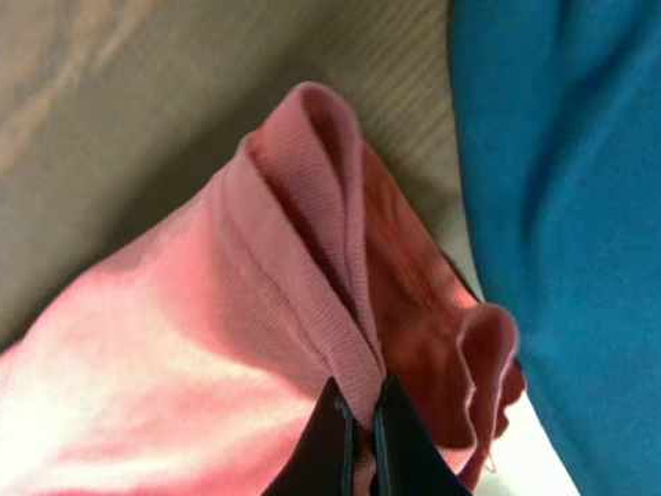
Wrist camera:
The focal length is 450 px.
Tell me how far into the scene point 276,77 sits, measured from the camera. [metres] Digits only.
Answer:
0.207
From where the camera stands, is point 375,175 or point 87,119 closer?
Answer:
point 375,175
Quick one: depth of point 98,416? [metres] Digits only.
Answer:
0.241
If I'm looking through this camera, how far away is point 362,55? [metres] Digits only.
Answer:
0.196
From where this photo was taken, how far away is point 303,456? [metres] Digits only.
Answer:
0.062
Distance between point 303,456 and point 98,416 please
[metres] Digits only.
Answer:
0.222
How far does the camera sit from point 338,397? [metres] Digits only.
Answer:
0.081
